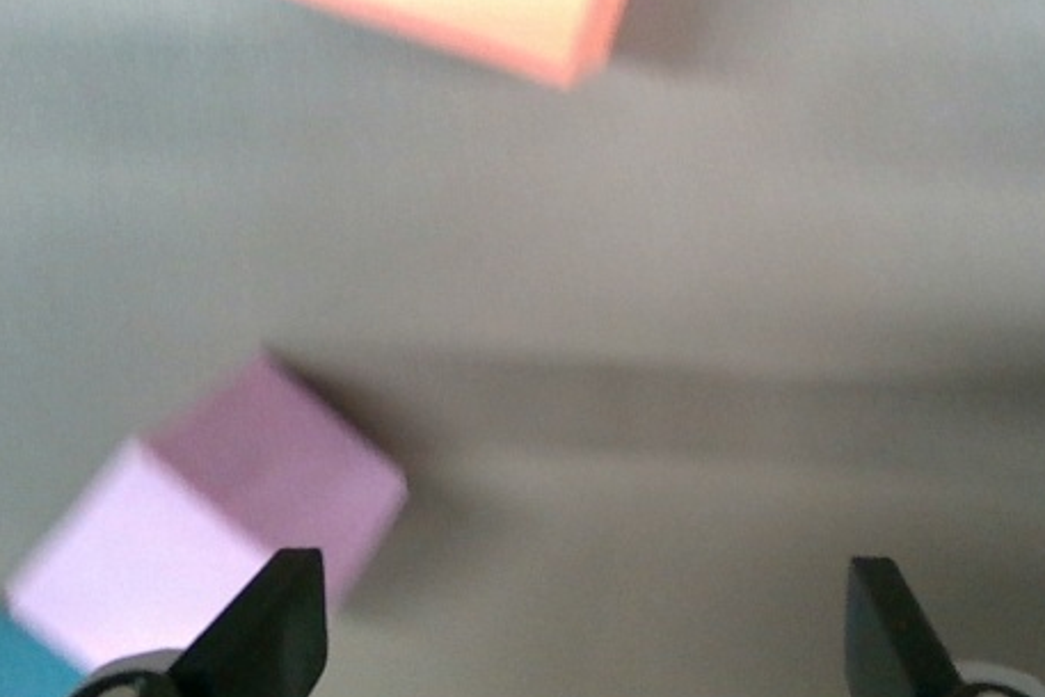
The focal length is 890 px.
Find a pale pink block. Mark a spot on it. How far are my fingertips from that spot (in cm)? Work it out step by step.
Where the fingertips would meet: at (587, 600), depth ≈ 16.4 cm
Pale pink block: at (286, 471), depth ≈ 23.1 cm
Forward = object depth − fingertip depth = 23.1 − 16.4 = 6.7 cm
Right of the fingertips ≈ -8.3 cm
Down from the fingertips ≈ -0.8 cm
Distance = √(forward² + right² + down²) = √(6.7² + (-8.3)² + (-0.8)²) = 10.7 cm
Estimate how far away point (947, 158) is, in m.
0.225
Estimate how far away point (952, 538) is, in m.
0.254
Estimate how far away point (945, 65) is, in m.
0.219
